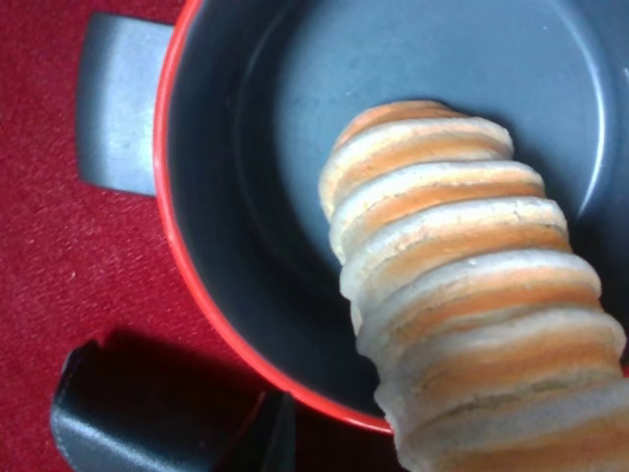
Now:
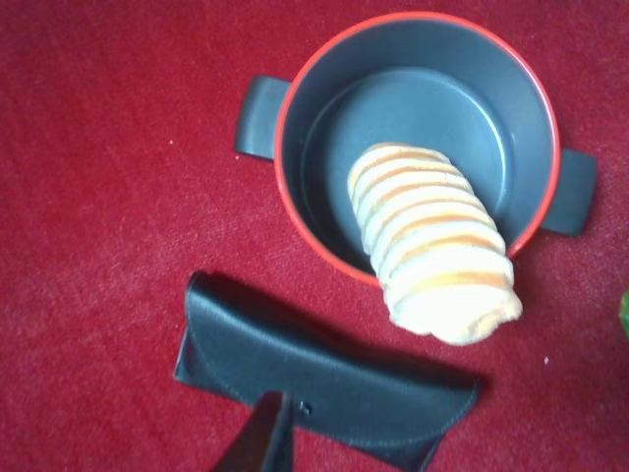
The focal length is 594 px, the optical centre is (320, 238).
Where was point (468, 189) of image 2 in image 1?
[561, 234]
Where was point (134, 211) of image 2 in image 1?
out of view
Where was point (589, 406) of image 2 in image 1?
out of view
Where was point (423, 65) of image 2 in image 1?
out of view
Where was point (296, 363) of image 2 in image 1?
out of view
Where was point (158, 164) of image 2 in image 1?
out of view
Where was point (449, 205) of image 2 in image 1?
[540, 317]
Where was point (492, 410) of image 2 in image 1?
out of view
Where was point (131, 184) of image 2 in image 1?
out of view
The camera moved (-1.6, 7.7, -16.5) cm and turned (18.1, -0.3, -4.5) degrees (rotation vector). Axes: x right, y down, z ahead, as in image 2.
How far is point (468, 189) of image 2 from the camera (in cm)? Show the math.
Match in image 1: (561, 234)
Lens distortion: small
Without the rotation = (561, 234) rotated by (-18.1, 0.3, 4.5) degrees = (570, 449)
Disparity in y = 449 - 189 = 260 px
Pixels from centre = 449 - 238 = 211 px
Depth = (focal length · move down - pixels from centre · move ahead) / disparity = (594 · 7.7 - 211 · (-16.5)) / 260 = (4573.8 - (-3481.5)) / 260 = 8055.3 / 260 = 31.0 cm
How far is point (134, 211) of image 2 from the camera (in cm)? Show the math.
Match in image 1: out of view, so can't triangulate
Depth ≈ 37.9 cm
